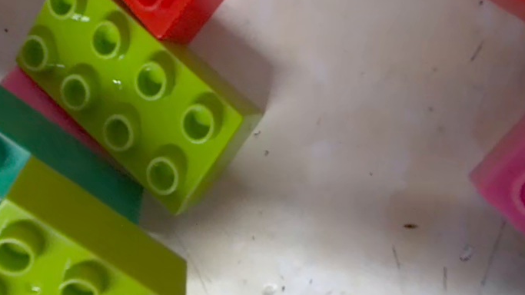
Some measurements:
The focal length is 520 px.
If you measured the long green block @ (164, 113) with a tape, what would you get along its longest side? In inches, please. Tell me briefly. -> Looks like 2.6in.
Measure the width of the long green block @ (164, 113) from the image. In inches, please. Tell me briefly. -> My estimate is 1.2in.
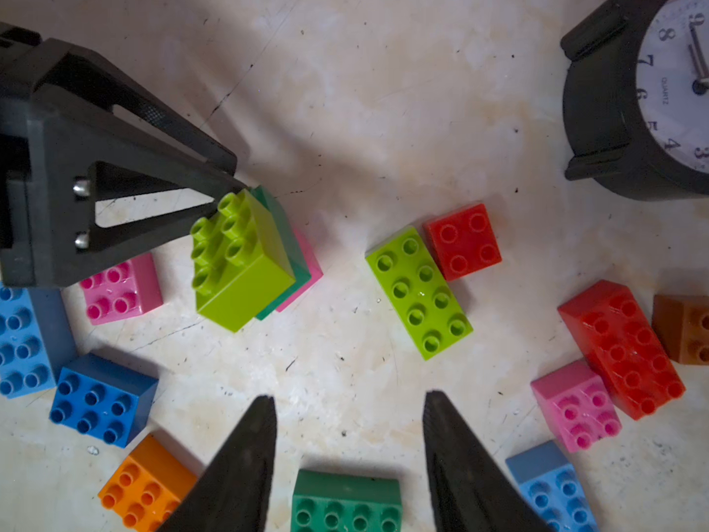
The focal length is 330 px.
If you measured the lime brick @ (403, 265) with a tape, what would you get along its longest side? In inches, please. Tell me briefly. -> Looks like 2.5in.
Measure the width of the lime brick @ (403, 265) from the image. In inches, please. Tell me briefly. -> My estimate is 1.2in.
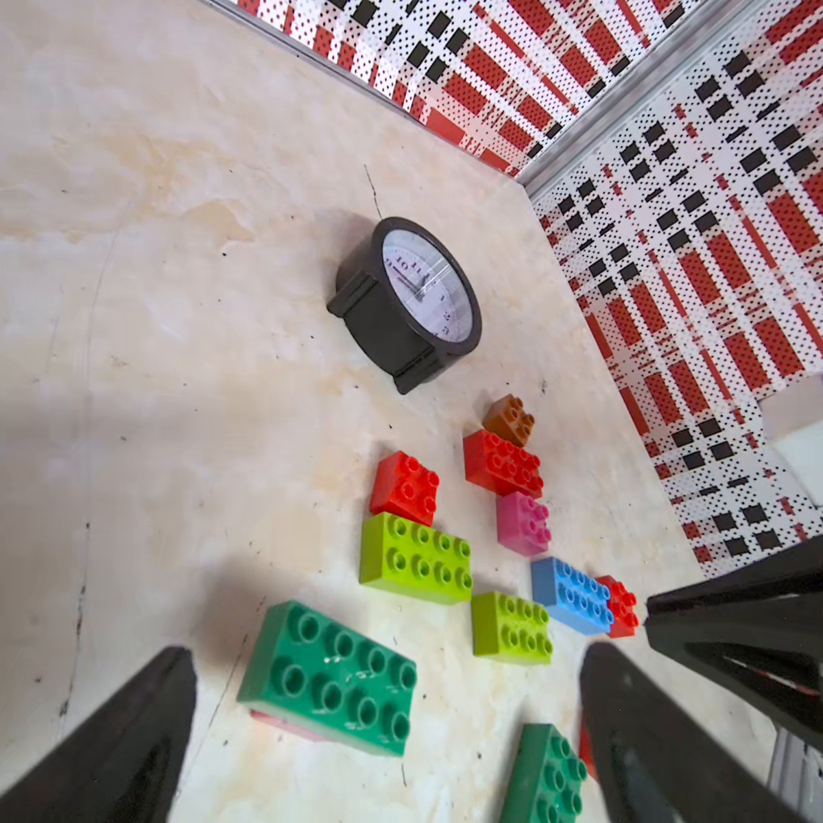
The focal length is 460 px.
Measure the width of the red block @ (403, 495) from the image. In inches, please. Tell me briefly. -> My estimate is 1.4in.
